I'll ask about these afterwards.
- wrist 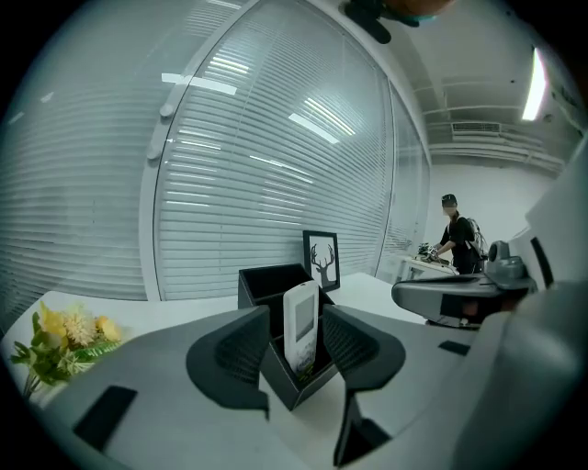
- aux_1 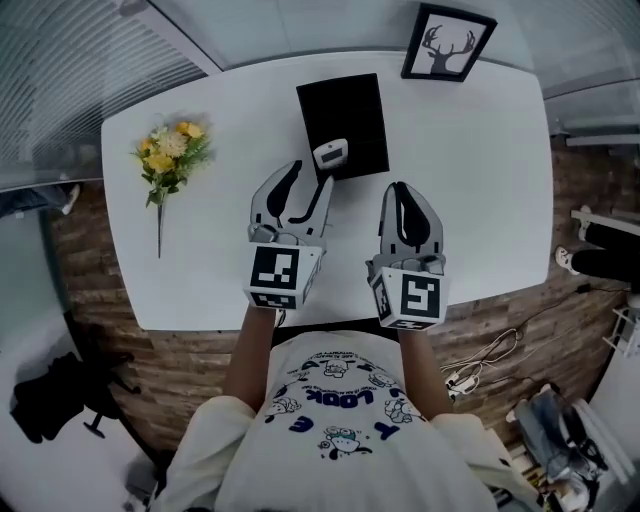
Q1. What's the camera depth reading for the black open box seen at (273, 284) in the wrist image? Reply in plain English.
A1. Roughly 25.9cm from the viewpoint.

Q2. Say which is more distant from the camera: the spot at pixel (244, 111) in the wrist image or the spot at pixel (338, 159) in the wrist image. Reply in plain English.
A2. The spot at pixel (338, 159) in the wrist image.

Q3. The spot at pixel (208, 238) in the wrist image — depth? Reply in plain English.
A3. 30.7cm or so.

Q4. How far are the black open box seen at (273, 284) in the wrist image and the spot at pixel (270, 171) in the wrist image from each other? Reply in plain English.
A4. The distance is about 29.5cm.

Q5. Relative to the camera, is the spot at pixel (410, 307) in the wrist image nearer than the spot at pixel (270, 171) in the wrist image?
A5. Yes.

